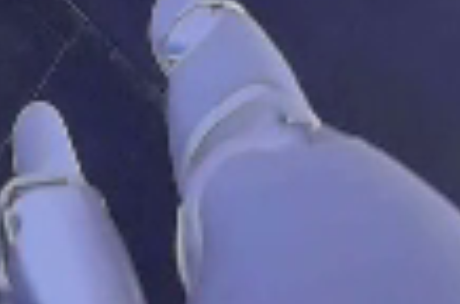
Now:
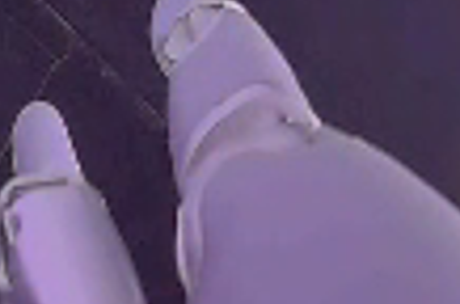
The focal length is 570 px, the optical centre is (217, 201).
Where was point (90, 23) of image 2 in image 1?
[100, 6]
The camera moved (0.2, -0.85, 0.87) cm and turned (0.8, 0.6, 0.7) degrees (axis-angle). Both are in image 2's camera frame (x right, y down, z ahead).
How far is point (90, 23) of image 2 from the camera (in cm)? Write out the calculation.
Match in image 1: (100, 6)
Lens distortion: too large to triangulate
Estimated depth ≈ 97.9 cm
